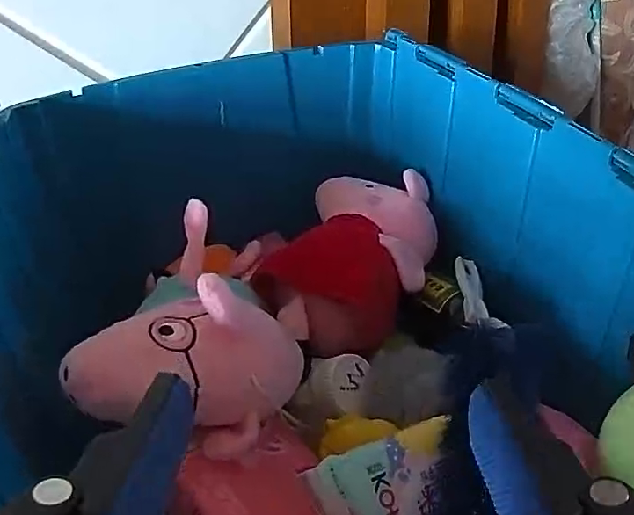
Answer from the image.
camera range to the blue crate at pixel (240,83): 18.9 in
distance between pixel (390,306) and pixel (352,402): 3.3 in
